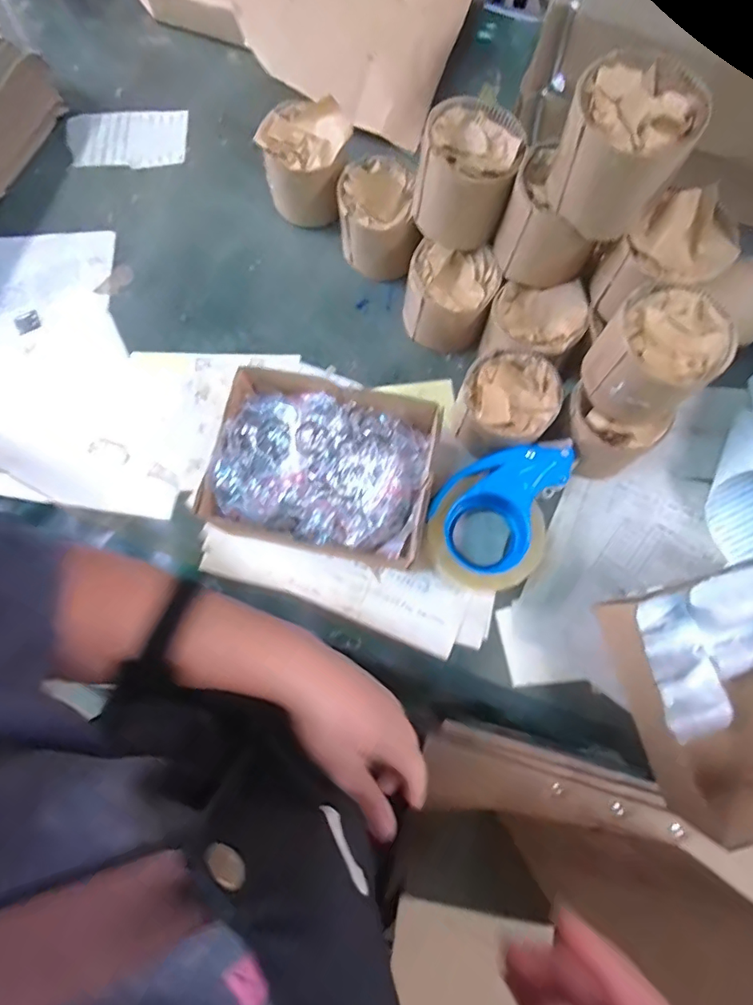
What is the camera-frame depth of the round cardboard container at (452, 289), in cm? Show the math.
Opposite edges: (451, 249), (451, 354)
Actual size parallel to the image plane ≈ 11.2 cm
Apparent size = 354 - 249 = 105 px
Focal length ≈ 520 px
Distance = focal length * actual size / apparent size = 520 * 11.2 / 105 = 55.5 cm
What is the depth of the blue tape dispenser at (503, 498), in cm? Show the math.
Opposite edges: (503, 449), (503, 591)
Actual size parallel to the image plane ≈ 14.0 cm
Apparent size = 591 - 449 = 142 px
Distance = focal length * actual size / apparent size = 520 * 14.0 / 142 = 51.3 cm
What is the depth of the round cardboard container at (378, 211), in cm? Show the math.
Opposite edges: (373, 155), (385, 282)
Actual size parallel to the image plane ≈ 14.0 cm
Apparent size = sqrt((385 - 373)^2 + (282 - 155)^2) = 128 px
Distance = focal length * actual size / apparent size = 520 * 14.0 / 128 = 56.9 cm
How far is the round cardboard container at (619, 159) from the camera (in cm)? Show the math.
Opposite edges: (678, 62), (557, 214)
Actual size parallel to the image plane ≈ 15.0 cm
Apparent size = sqrt((678 - 557)^2 + (214 - 62)^2) = 194 px
Distance = focal length * actual size / apparent size = 520 * 15.0 / 194 = 40.2 cm
